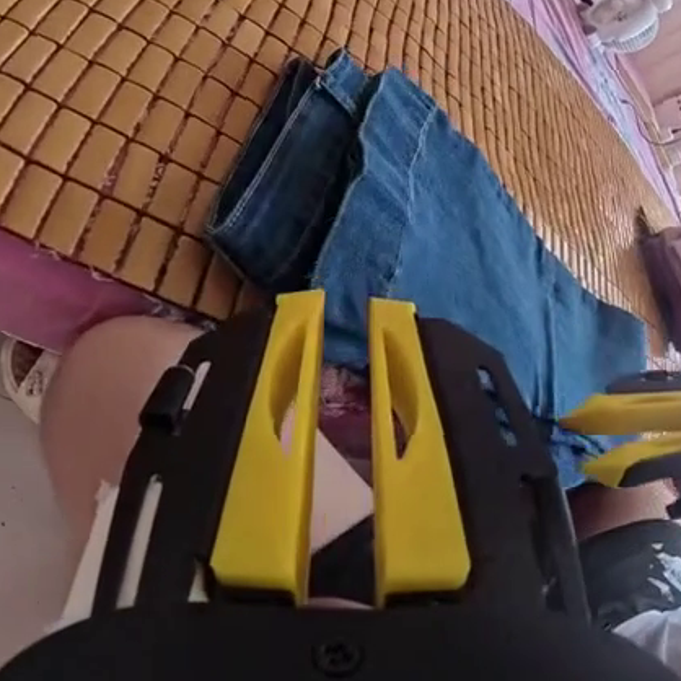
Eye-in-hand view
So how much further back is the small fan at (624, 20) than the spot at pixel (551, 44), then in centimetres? That's about 22.1 cm.
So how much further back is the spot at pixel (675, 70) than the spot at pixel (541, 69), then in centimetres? That's about 119.2 cm.
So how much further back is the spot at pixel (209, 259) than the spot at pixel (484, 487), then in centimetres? That's about 23.3 cm.
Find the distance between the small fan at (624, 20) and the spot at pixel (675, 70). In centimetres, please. Roughly 143.0 cm.
